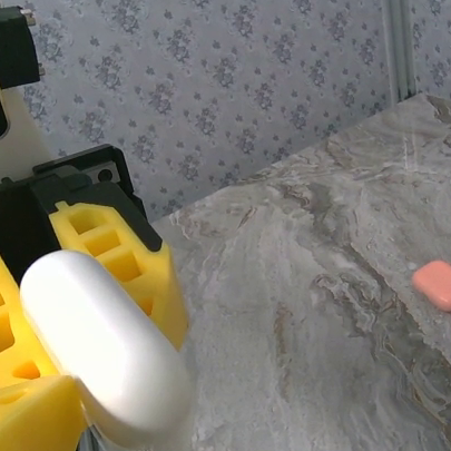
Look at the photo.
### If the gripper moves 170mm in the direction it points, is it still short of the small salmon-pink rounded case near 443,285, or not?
yes

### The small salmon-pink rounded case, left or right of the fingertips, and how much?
right: 168mm

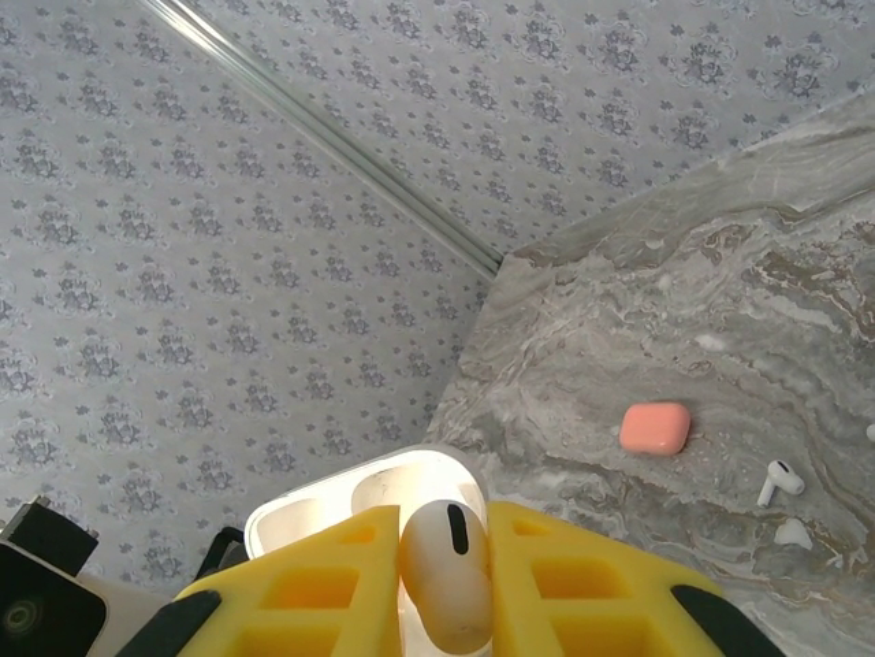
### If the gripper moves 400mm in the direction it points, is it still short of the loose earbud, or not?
no

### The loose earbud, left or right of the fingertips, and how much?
right: 220mm

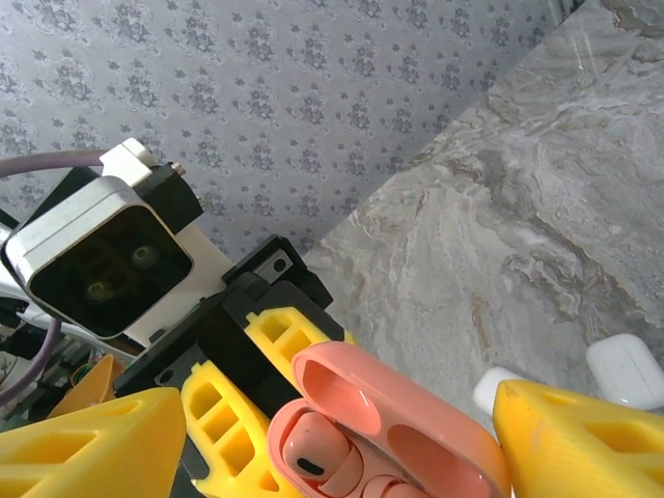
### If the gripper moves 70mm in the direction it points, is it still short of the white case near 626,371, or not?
yes

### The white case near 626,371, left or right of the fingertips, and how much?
right: 226mm

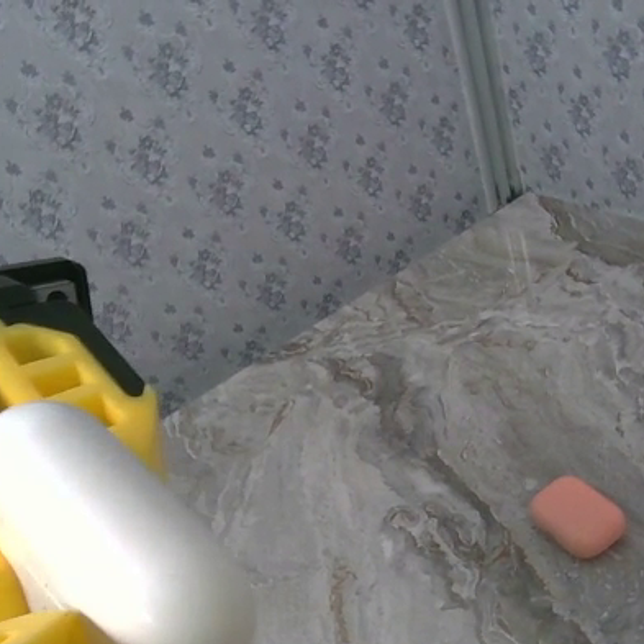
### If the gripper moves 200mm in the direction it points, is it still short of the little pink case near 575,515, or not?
yes

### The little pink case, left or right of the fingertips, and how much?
right: 135mm

